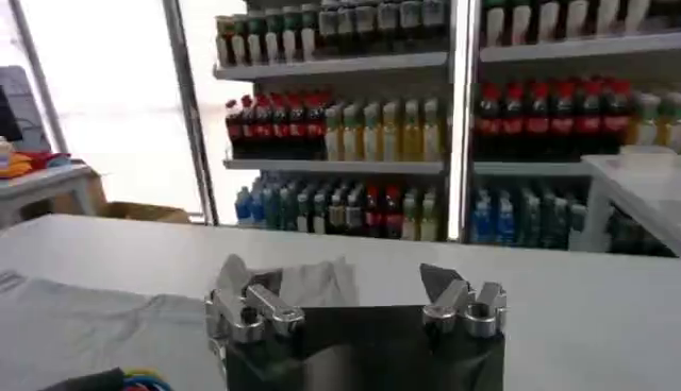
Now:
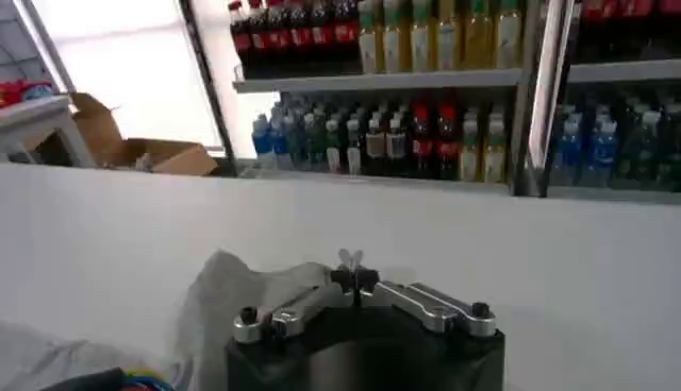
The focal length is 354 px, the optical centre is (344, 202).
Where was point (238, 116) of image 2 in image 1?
[221, 186]
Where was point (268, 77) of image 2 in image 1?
[253, 158]
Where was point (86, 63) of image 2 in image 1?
[85, 134]
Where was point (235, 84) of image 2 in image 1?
[225, 162]
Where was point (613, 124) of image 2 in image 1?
[510, 205]
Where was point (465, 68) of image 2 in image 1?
[403, 160]
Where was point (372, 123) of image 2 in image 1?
[335, 198]
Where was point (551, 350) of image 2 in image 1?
[380, 294]
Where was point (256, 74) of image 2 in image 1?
[243, 156]
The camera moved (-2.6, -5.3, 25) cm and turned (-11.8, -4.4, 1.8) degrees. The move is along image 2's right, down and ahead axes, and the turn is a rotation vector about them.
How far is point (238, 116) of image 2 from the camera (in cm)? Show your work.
Match in image 1: (221, 186)
Lens distortion: small
Without the rotation = (221, 186) rotated by (11.8, 4.4, -1.8) degrees = (246, 116)
Parallax in x = 246 - 238 = 8 px, too small to triangulate
Depth by eye ≈ 206.0 cm
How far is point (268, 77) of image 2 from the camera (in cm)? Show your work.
Match in image 1: (253, 158)
Lens distortion: small
Without the rotation = (253, 158) rotated by (11.8, 4.4, -1.8) degrees = (275, 85)
Parallax in y = 85 - 77 = 8 px, too small to triangulate
Depth by eye ≈ 114.4 cm
